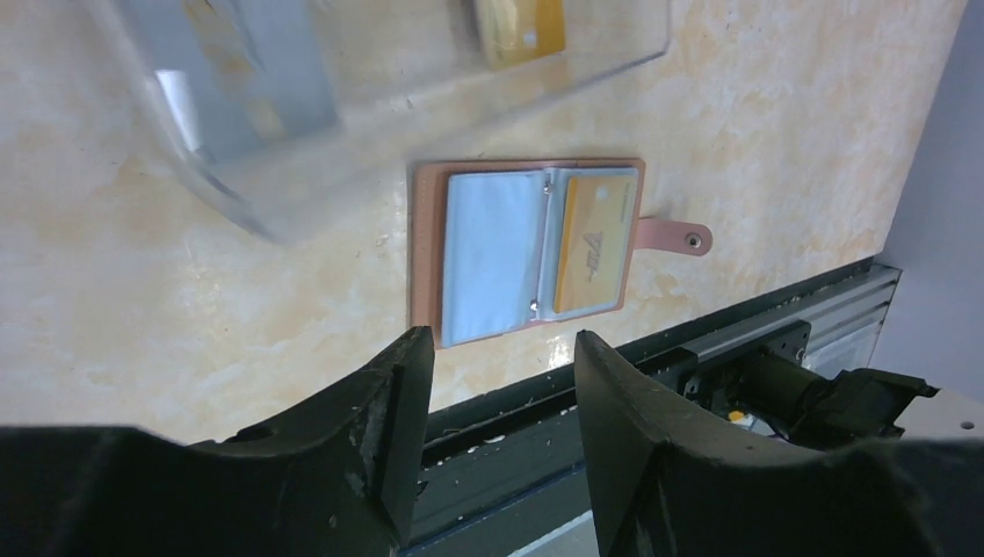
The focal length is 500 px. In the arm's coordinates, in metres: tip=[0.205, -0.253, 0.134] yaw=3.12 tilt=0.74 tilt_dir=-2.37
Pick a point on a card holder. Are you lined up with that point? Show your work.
Card holder: pixel (527, 226)
Spot straight below the gripper: (364, 242)
Gap right in the picture ≈ 0.090 m
Gap up in the picture ≈ -0.002 m
Picture right, in the arm's axes = (cos(yaw), sin(yaw)) = (cos(3.12), sin(3.12)) = (-1.000, 0.022)
Picture up, in the arm's axes = (-sin(yaw), cos(yaw)) = (-0.022, -1.000)
Move = gap right * picture right + gap up * picture up = 0.090 * (-1.000, 0.022) + (-0.002) * (-0.022, -1.000) = (-0.090, 0.004) m
Goal = tip + move = (0.205, -0.253) + (-0.090, 0.004) = (0.115, -0.249) m
Length of the move = sqrt((-0.090)^2 + 0.004^2) = 0.090 m
Lined up (within 0.02 m)? 0.090 >= 0.02, so no
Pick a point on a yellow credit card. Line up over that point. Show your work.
Yellow credit card: pixel (521, 23)
Spot straight below the gripper: (364, 242)
Gap right in the picture ≈ 0.087 m
Gap up in the picture ≈ 0.101 m
Picture right, in the arm's axes = (cos(yaw), sin(yaw)) = (cos(3.12), sin(3.12)) = (-1.000, 0.022)
Picture up, in the arm's axes = (-sin(yaw), cos(yaw)) = (-0.022, -1.000)
Move = gap right * picture right + gap up * picture up = 0.087 * (-1.000, 0.022) + 0.101 * (-0.022, -1.000) = (-0.089, -0.099) m
Goal = tip + move = (0.205, -0.253) + (-0.089, -0.099) = (0.116, -0.352) m
Length of the move = sqrt((-0.089)^2 + (-0.099)^2) = 0.133 m
Lined up before the move (within 0.02 m)? 0.133 >= 0.02, so no
